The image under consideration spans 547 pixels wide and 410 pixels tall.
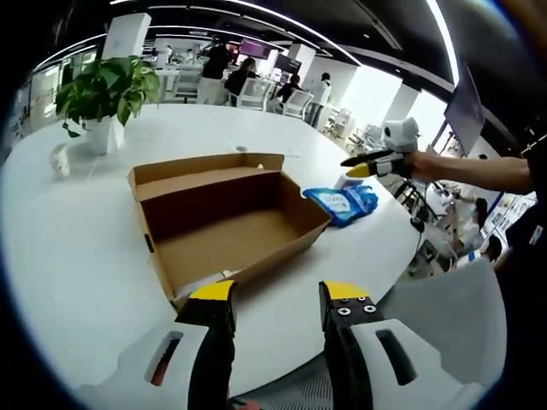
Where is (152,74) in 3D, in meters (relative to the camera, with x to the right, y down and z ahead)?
(-0.397, -0.402, 0.344)

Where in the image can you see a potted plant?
(104, 98)

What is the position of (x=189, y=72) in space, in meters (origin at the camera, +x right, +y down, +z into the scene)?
(-1.485, -2.152, 2.091)

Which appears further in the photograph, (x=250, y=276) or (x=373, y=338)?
(x=250, y=276)

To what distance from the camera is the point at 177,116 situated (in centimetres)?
65.7

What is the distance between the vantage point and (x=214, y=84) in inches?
89.10

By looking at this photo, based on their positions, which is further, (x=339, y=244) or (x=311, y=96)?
(x=311, y=96)

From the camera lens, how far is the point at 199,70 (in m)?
2.04

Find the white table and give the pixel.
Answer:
[77, 256]

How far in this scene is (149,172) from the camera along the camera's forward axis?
31.1cm

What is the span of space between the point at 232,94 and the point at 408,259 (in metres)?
2.88

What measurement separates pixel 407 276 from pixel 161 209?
2.00 m

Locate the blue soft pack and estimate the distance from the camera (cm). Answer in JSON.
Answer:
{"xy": [346, 202], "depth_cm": 50.4}

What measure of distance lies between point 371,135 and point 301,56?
11.931ft

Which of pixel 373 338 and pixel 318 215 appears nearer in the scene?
pixel 373 338

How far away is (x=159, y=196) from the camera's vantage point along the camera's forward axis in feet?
0.74

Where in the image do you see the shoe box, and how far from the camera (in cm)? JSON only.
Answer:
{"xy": [224, 224], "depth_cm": 33.9}

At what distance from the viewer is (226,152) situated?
548mm

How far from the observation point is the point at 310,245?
0.36m

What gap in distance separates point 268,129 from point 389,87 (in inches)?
207.79

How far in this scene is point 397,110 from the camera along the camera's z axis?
12.415 ft
